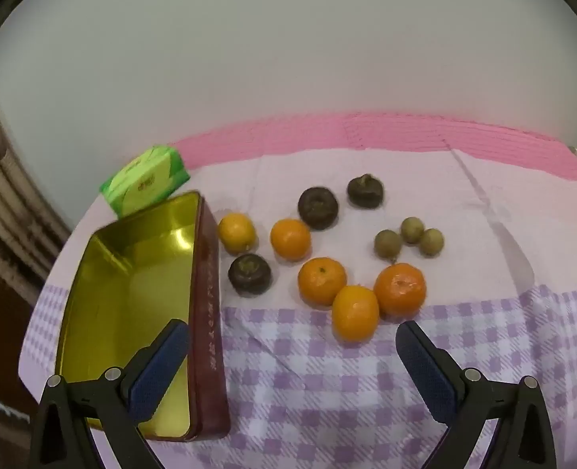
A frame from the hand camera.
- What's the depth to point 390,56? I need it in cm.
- 33.2 cm.
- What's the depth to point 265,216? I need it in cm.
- 30.8 cm.
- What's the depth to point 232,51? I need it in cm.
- 35.9 cm.
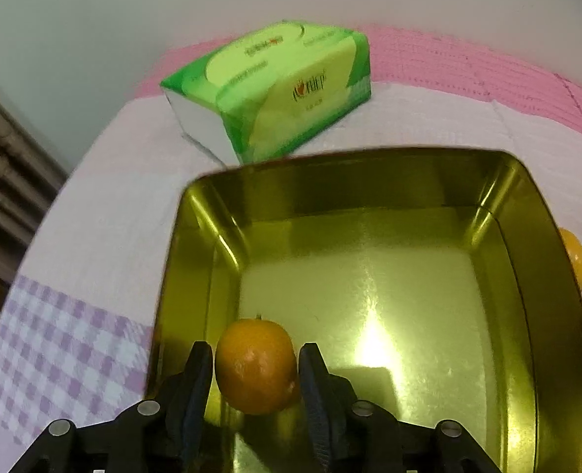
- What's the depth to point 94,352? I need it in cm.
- 15.3 cm.
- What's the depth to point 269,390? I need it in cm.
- 9.6 cm.
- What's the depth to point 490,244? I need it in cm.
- 14.8 cm.
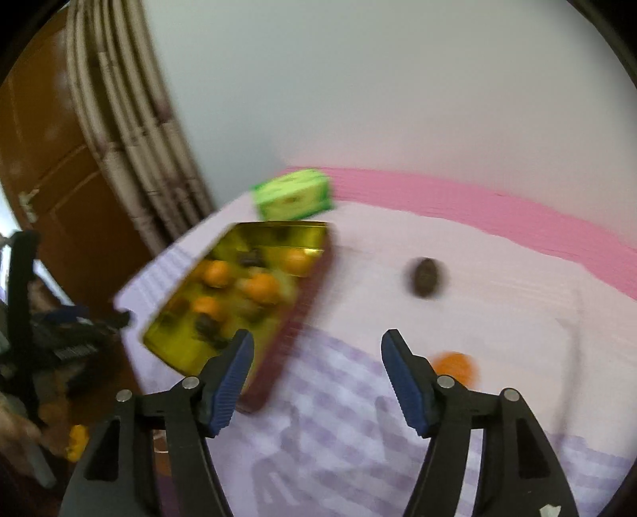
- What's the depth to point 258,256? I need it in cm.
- 34.4 cm.
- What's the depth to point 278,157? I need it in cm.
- 69.1 cm.
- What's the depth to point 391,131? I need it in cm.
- 43.5 cm.
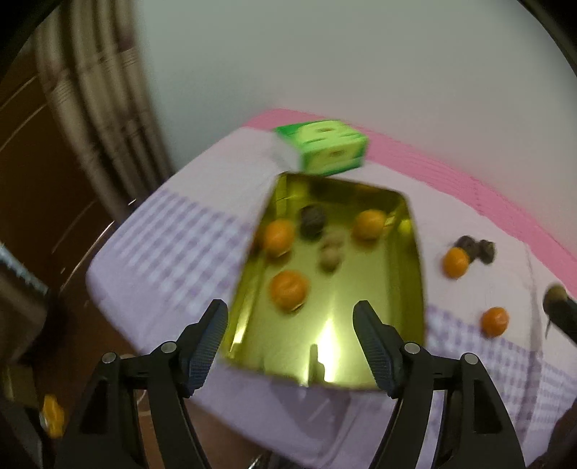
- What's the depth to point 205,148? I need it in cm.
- 82.1 cm.
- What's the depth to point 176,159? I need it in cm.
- 97.8 cm.
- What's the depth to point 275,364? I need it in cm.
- 19.4 cm.
